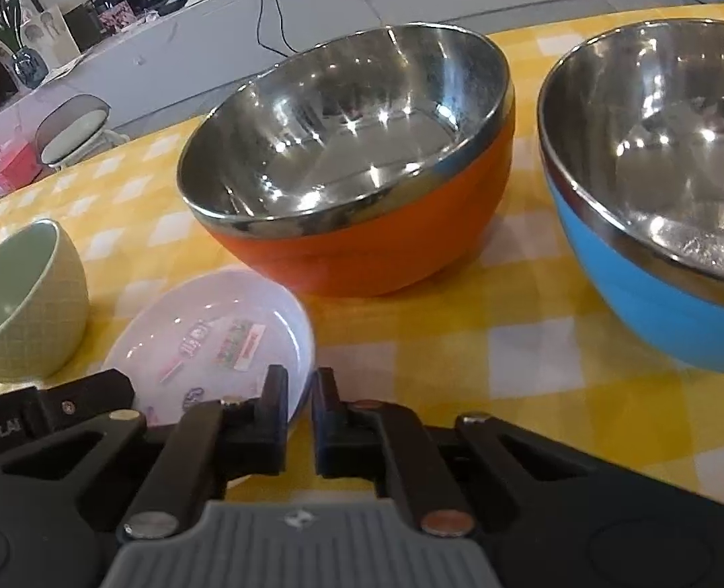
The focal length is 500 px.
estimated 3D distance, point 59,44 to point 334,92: 198 cm
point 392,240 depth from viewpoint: 14 cm
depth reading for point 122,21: 155 cm
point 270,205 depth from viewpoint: 19 cm
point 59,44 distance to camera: 153 cm
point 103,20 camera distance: 155 cm
